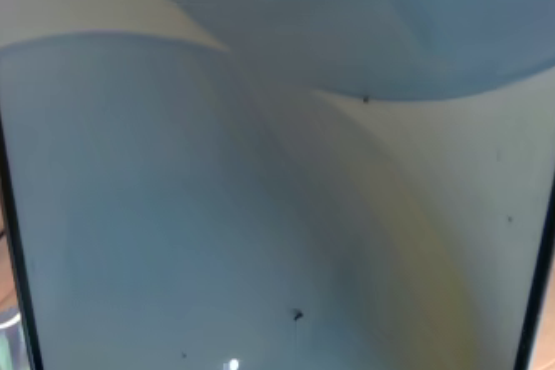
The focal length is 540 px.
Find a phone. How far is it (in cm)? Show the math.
Position in the image: (285, 115)
Edge pixels: (10, 248), (552, 248)
Apparent size = 552 - 10 = 542 px
Actual size ≈ 7.6 cm
Depth = focal length · actual size / apparent size = 540 · 7.6 / 542 = 7.6 cm
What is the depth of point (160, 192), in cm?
7.4
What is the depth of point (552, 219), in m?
0.074
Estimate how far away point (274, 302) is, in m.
0.079
